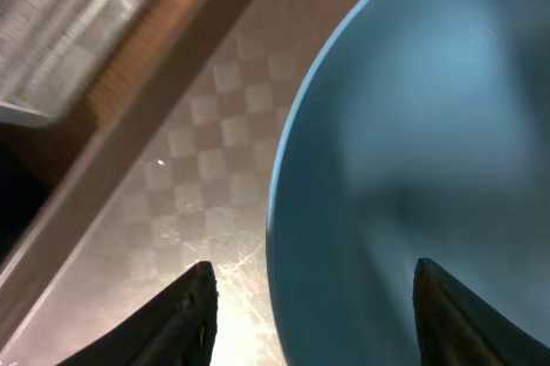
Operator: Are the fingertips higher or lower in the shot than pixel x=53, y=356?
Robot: In the shot, the fingertips appear higher than pixel x=53, y=356.
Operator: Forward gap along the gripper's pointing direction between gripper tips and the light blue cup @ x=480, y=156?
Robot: Looks like 6.4 centimetres.
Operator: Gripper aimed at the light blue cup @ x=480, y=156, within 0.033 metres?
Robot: Nope
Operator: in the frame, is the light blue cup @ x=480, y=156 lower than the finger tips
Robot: Nope.
